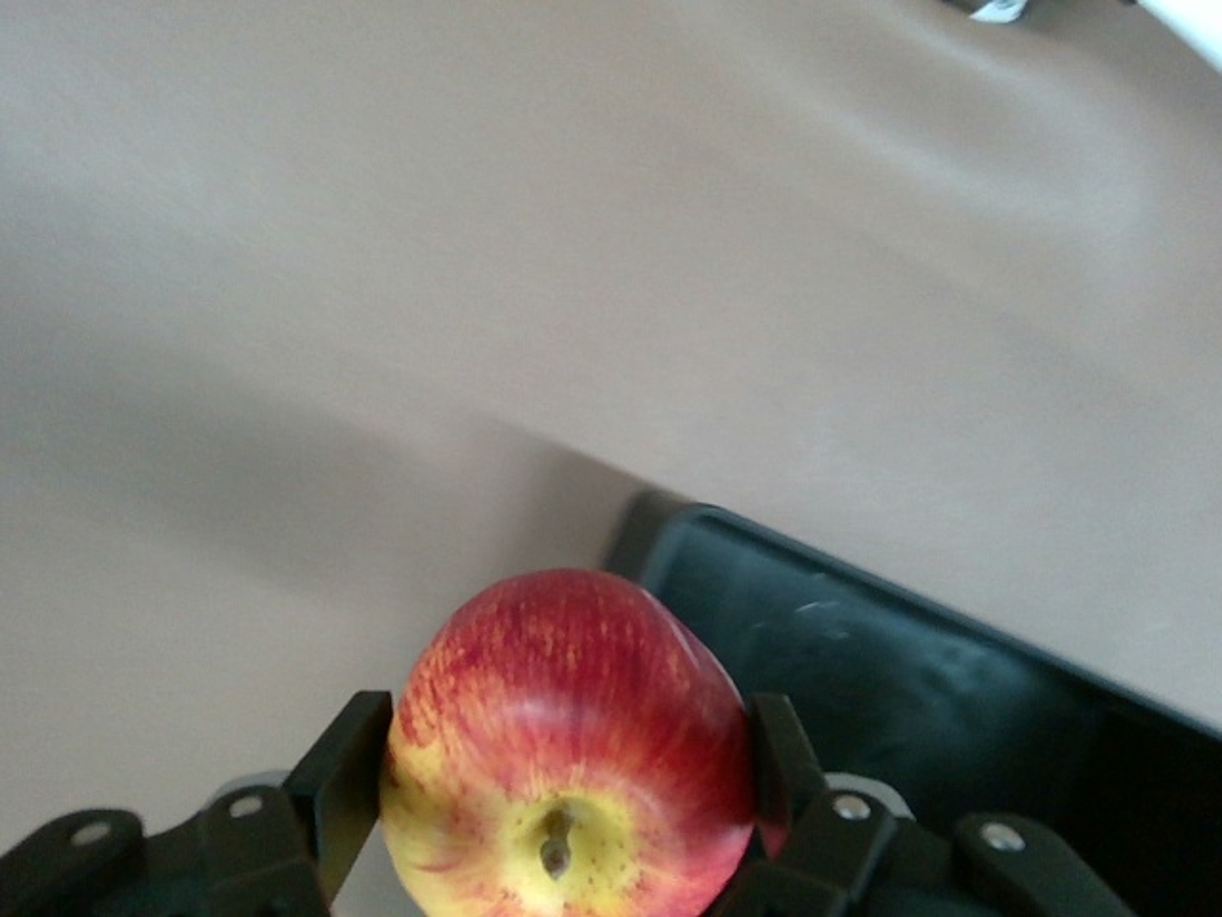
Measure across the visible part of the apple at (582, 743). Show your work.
Physical span ~ 6.7 cm
Endpoints: (388, 743), (747, 743)
Apparent span = 747 - 388 = 359 px
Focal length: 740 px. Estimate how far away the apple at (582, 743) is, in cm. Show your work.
Depth = focal length * physical span / apparent span = 740 * 6.7 / 359 = 13.8 cm
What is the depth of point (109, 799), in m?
0.326
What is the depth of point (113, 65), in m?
0.293
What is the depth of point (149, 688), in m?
0.324
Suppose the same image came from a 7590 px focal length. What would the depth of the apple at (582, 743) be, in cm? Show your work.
Depth = focal length * physical span / apparent span = 7590 * 6.7 / 359 = 141.7 cm
